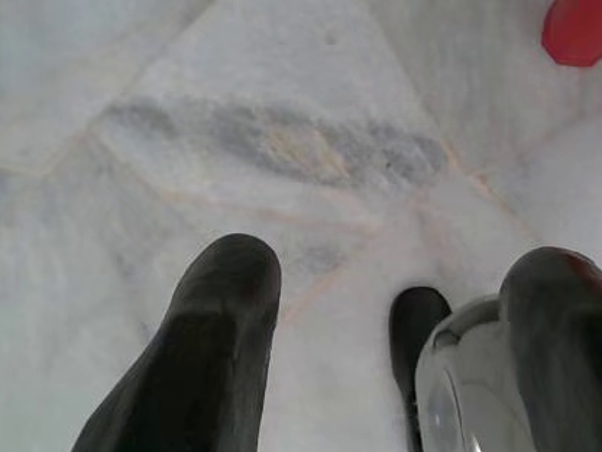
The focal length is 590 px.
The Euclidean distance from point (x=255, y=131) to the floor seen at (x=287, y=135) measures 36 millimetres.
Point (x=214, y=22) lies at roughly 691 millimetres from the camera.
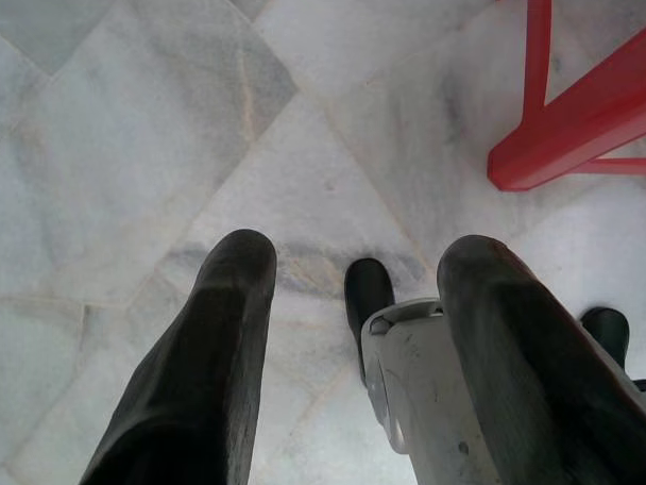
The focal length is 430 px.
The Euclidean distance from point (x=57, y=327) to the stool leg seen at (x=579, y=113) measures 764 millimetres.
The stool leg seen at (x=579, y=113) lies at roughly 421 millimetres from the camera.
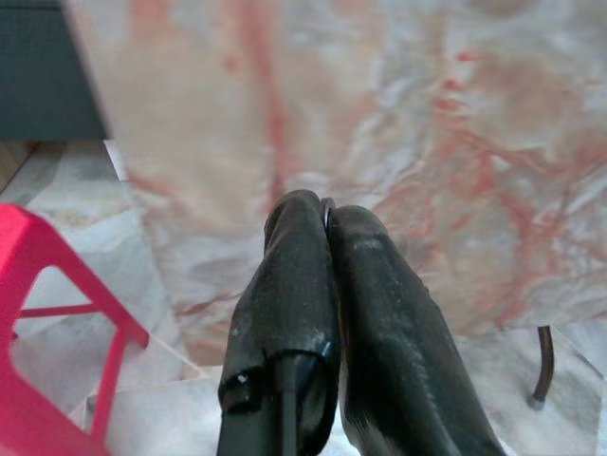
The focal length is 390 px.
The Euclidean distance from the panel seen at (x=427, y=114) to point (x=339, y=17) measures 122 millimetres.
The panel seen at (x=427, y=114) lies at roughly 352 millimetres from the camera.
